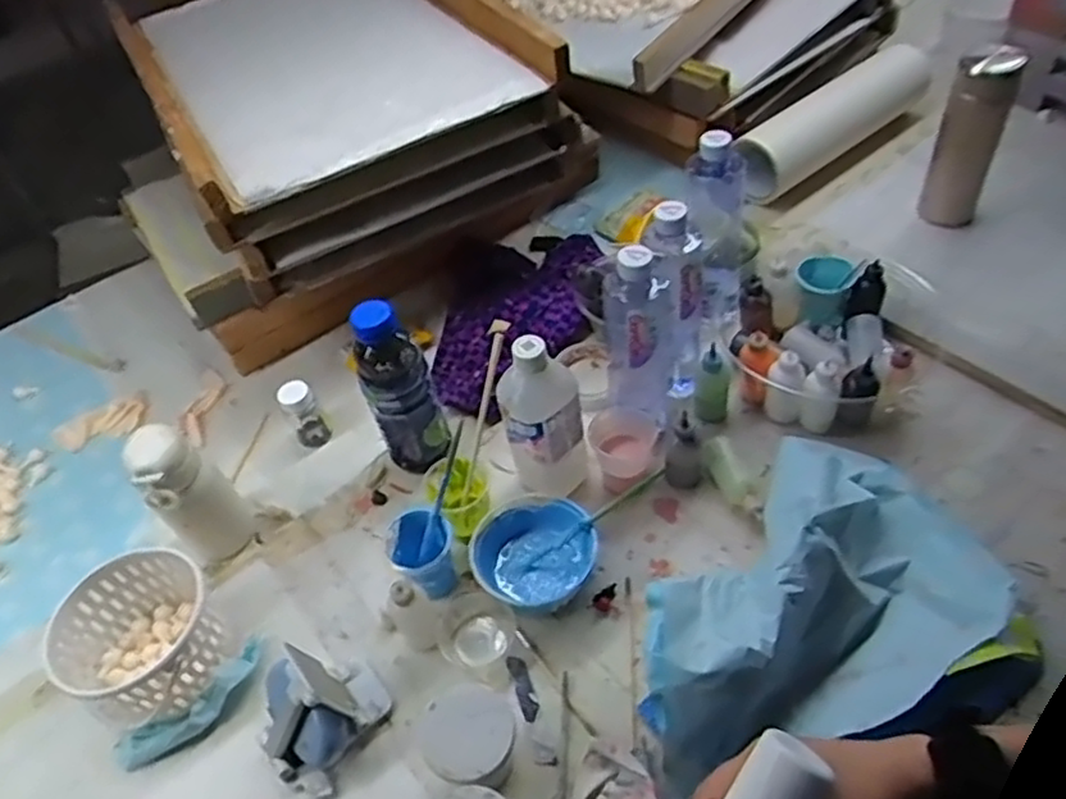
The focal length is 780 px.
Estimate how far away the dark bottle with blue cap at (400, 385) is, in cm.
80.6
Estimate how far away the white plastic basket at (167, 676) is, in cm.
71.4
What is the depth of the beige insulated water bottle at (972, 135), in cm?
102.7
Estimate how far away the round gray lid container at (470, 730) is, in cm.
63.0
